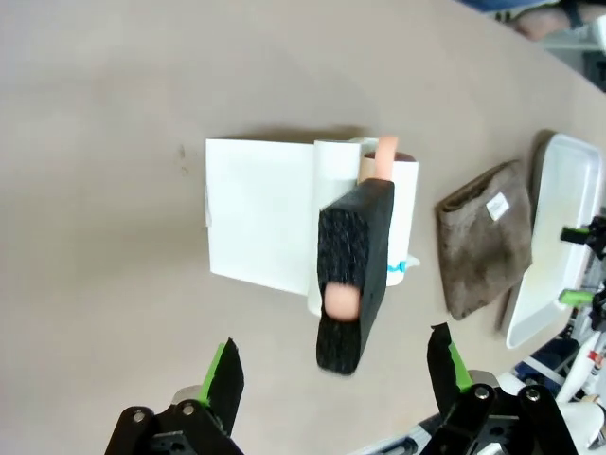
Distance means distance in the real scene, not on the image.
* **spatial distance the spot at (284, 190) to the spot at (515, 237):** 0.334m
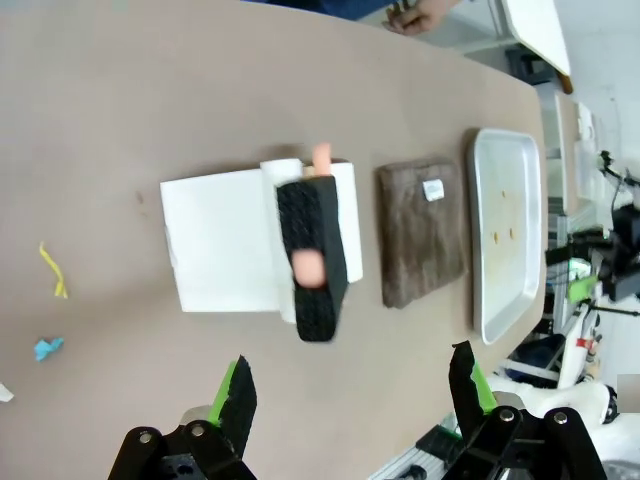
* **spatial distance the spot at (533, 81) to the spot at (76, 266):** 3.432m
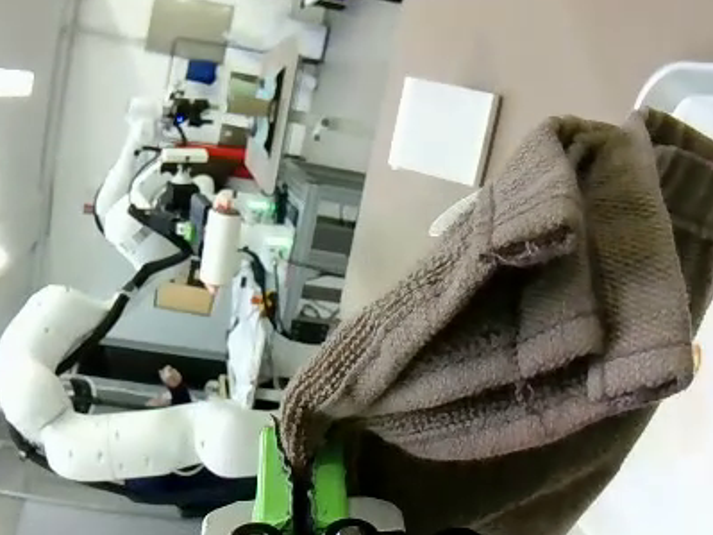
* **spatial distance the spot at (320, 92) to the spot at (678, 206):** 5.580m
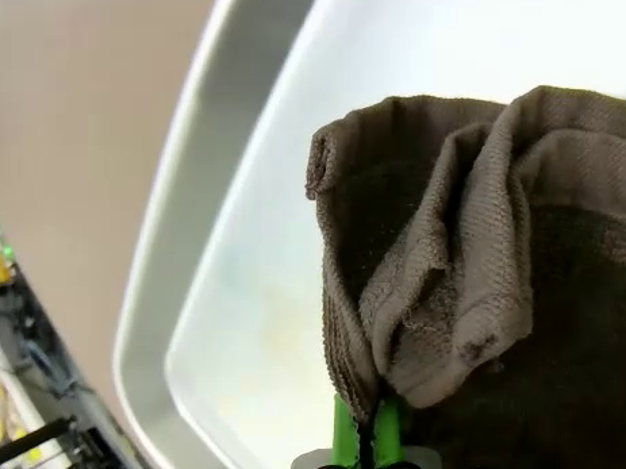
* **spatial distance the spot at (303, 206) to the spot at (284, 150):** 0.021m
